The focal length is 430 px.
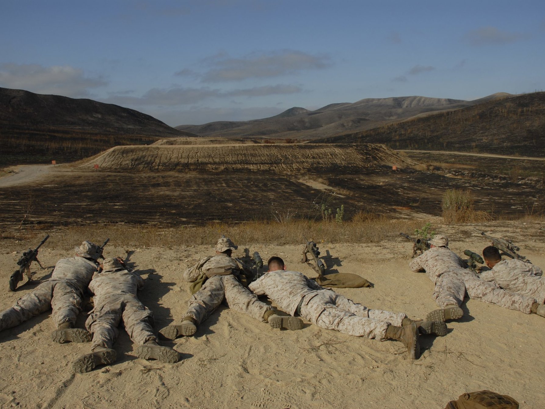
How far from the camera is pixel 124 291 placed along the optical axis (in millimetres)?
5200

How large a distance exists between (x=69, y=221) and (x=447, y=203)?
40.0ft

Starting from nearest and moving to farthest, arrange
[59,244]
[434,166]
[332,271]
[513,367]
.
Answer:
1. [513,367]
2. [332,271]
3. [59,244]
4. [434,166]

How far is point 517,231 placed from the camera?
393 inches

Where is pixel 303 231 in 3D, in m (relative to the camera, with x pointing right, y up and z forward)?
(0.71, -0.62, 9.76)

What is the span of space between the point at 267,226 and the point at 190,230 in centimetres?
191

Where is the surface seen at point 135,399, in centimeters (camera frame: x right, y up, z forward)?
(-116, -165, 361)

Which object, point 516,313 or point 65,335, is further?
point 516,313

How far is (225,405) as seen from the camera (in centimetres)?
356

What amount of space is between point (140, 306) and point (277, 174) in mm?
23485

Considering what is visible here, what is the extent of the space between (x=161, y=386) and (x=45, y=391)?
1002mm

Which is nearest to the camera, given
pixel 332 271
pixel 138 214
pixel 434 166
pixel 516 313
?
pixel 516 313

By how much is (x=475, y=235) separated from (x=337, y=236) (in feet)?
10.3

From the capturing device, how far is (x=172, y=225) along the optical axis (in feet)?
44.8

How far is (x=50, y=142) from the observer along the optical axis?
143 ft

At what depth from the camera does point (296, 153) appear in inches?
1297

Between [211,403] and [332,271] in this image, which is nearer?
[211,403]

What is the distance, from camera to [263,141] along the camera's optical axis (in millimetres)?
45371

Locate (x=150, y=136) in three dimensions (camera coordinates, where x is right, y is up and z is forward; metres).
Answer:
(-19.35, 10.84, 67.42)

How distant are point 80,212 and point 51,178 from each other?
37.7 feet

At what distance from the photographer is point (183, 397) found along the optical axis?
365 cm

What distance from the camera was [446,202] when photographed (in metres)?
13.8

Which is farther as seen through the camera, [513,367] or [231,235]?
[231,235]
